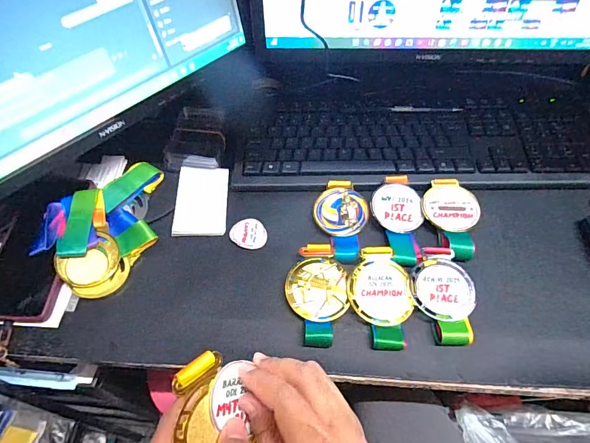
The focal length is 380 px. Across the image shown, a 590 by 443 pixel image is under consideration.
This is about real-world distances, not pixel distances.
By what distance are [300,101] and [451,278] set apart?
30.0 centimetres

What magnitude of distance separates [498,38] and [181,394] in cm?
51.4

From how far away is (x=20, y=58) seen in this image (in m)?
0.327

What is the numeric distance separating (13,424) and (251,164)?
0.493 metres

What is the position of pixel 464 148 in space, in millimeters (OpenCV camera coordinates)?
(213, -92, 479)

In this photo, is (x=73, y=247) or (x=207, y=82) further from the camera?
(x=207, y=82)

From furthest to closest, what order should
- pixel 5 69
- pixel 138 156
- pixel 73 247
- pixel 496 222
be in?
pixel 138 156 → pixel 496 222 → pixel 73 247 → pixel 5 69

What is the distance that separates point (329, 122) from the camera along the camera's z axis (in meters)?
0.501

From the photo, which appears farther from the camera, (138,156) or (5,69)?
(138,156)

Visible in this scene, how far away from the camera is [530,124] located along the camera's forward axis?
493 mm

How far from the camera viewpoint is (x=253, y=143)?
488 millimetres

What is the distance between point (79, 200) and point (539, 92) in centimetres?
60.2

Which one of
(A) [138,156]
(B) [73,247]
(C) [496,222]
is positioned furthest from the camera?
(A) [138,156]

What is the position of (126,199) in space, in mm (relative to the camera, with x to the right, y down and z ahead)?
(-199, -26, 440)

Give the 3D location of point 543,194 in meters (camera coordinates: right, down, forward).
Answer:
(0.290, -0.031, 0.448)

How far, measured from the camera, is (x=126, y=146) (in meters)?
0.475

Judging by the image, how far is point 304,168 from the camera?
18.47 inches

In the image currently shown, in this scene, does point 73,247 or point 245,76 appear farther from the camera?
point 245,76

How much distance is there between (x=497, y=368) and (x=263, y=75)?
16.65 inches

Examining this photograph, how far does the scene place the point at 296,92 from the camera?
513mm

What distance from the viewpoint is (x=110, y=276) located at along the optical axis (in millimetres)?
400

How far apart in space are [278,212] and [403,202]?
14.5 centimetres

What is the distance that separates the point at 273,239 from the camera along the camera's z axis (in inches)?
16.84
